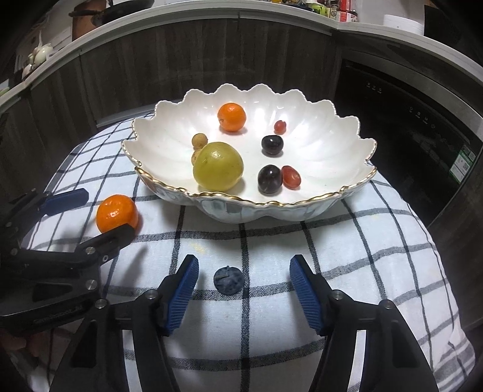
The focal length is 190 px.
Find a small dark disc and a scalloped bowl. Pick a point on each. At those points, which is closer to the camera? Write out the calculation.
Small dark disc: at (228, 279), depth ≈ 12.4 cm
Scalloped bowl: at (332, 198), depth ≈ 10.4 cm
Comparison: 10.4 < 12.4
Closer: scalloped bowl
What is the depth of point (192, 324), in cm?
11.1
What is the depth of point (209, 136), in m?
0.267
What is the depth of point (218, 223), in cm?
17.2
